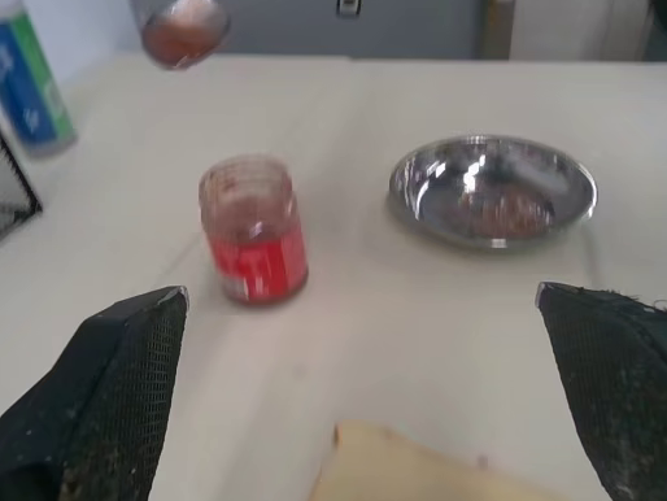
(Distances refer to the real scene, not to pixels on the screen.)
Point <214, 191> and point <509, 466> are 0.223 metres apart.
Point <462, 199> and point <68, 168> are 0.389 metres apart.
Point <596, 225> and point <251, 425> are 0.278 metres apart.
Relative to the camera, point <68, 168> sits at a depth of 0.511 metres.
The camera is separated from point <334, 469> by 0.238 metres.
